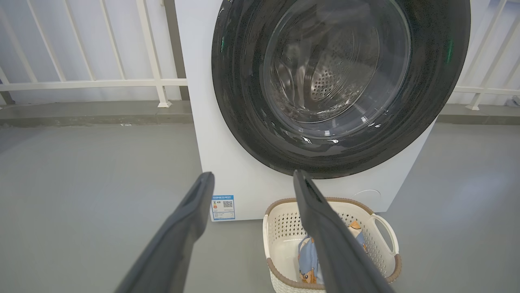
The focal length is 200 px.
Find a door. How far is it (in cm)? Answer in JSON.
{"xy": [243, 122], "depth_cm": 41.0}
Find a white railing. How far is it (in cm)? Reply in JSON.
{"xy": [93, 83], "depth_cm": 107.8}
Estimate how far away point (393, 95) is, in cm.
42.7
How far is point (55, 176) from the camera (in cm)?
77.3
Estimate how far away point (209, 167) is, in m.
0.492
